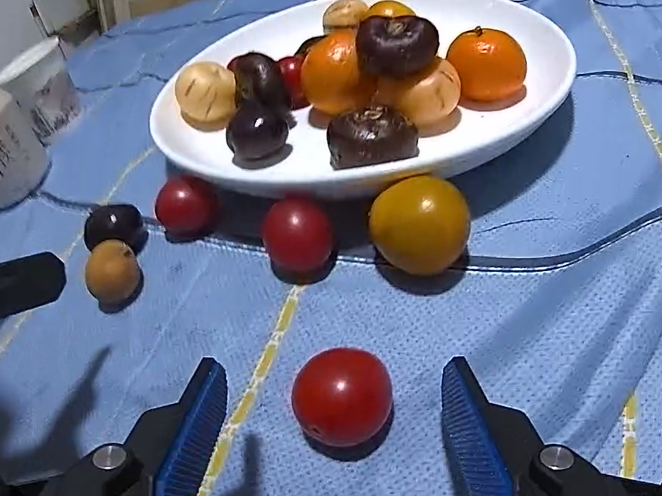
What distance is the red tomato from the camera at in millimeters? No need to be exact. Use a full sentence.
The picture puts the red tomato at a depth of 125 millimeters.
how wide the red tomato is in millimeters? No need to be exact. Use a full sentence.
The real-world width of the red tomato is close to 30 millimeters.
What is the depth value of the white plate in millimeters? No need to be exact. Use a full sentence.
From where the picture was taken, the white plate is about 231 millimeters away.
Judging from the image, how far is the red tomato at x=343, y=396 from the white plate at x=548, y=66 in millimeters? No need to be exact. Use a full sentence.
Going straight from the red tomato to the white plate covers 216 millimeters.
